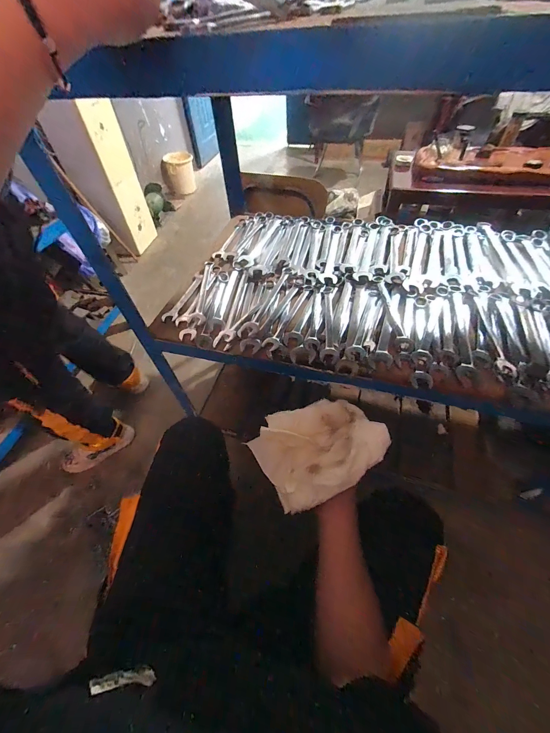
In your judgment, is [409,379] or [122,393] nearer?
[409,379]

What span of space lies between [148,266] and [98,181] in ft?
1.730

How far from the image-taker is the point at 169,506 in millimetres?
575

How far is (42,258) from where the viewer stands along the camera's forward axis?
35.85 inches

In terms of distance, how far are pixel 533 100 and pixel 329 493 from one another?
2.584 meters

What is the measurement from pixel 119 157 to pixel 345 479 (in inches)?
86.64

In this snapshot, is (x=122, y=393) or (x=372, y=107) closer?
(x=122, y=393)

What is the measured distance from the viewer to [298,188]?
96.5 centimetres

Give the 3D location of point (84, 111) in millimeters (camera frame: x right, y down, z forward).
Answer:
(-986, -1321, 1538)

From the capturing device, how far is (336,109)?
7.203ft

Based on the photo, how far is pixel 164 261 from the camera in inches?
82.16

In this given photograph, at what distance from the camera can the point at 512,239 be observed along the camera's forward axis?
0.775 m

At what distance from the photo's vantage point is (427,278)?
2.290ft

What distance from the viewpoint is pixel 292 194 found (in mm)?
976

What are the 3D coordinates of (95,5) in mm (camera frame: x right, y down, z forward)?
(-132, -266, 219)

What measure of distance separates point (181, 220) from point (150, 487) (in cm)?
221.9

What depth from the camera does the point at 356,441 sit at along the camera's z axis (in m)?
0.511

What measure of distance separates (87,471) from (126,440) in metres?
0.164

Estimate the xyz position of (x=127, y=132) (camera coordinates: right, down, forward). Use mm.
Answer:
(-1039, -1650, 2093)

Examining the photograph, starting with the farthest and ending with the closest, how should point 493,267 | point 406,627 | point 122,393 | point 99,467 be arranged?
point 122,393
point 99,467
point 493,267
point 406,627

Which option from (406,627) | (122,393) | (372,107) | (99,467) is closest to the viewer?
(406,627)

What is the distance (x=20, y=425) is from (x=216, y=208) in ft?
6.717
